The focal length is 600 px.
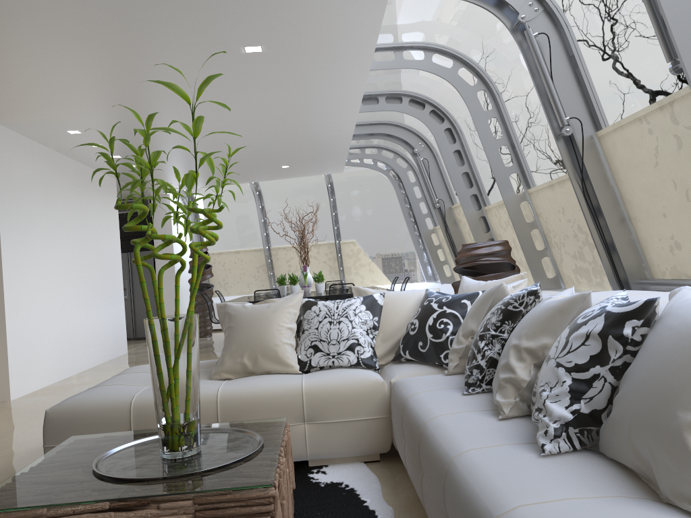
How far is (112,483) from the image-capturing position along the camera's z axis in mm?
1967

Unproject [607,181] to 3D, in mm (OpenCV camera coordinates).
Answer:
(1893, -563, 4320)

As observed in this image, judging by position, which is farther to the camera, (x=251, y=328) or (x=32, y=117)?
(x=32, y=117)

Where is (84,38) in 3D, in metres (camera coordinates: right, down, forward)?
(-1.90, -1.61, 4.36)

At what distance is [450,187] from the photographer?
29.0ft

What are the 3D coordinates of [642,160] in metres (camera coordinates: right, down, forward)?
(1.92, -0.64, 3.88)

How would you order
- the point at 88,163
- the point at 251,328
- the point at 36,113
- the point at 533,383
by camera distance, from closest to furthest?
the point at 533,383
the point at 251,328
the point at 36,113
the point at 88,163

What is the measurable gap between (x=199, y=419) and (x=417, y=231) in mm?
10273

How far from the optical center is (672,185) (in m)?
3.67

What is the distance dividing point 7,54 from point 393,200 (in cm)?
848

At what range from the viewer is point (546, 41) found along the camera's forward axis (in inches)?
170

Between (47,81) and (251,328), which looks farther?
(47,81)

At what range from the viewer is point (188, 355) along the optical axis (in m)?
2.21

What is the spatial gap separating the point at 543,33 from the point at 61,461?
396cm

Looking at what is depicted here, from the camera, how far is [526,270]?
22.3ft

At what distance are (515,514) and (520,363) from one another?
0.89 meters

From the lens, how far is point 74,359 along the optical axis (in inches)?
307

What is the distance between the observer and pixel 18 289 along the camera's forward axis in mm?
6486

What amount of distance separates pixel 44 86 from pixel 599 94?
181 inches

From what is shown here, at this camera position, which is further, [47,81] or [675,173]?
[47,81]

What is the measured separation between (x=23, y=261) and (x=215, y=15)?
403 centimetres

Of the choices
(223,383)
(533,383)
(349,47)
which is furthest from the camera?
(349,47)

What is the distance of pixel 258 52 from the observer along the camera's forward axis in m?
4.89
